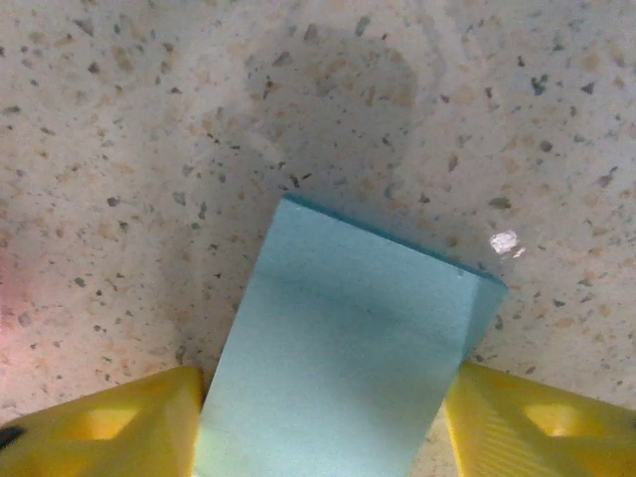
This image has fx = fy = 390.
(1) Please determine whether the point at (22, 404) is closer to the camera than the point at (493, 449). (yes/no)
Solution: No.
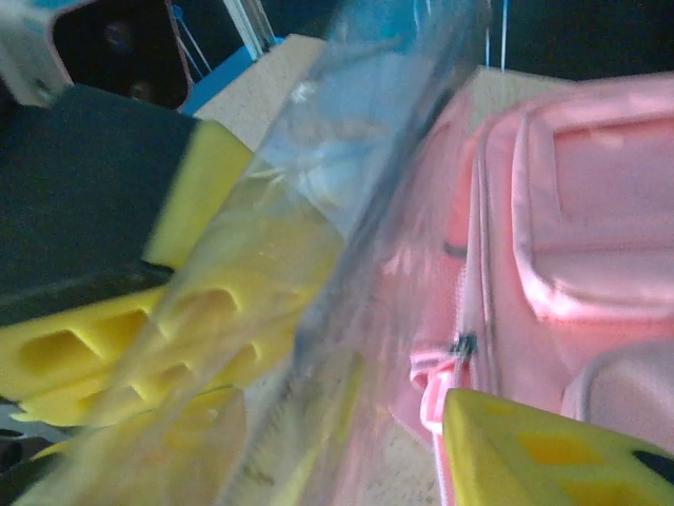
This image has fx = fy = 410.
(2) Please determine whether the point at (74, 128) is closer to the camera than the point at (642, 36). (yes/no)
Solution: Yes.
